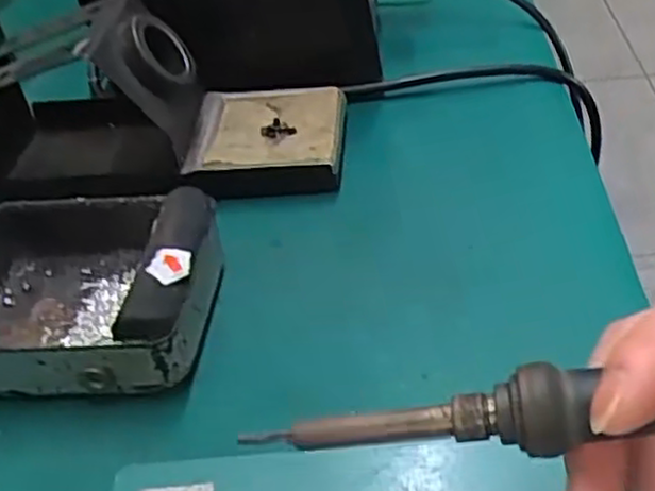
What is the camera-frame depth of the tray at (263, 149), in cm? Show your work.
Edge pixels: (188, 149), (343, 142)
Actual size across the view ≈ 7.4 cm
Apparent size = √((343 - 188)² + (149 - 142)²) = 155 px
Focal length ≈ 800 px
Distance from the camera = focal length × actual size / apparent size = 800 × 7.4 / 155 = 38.2 cm
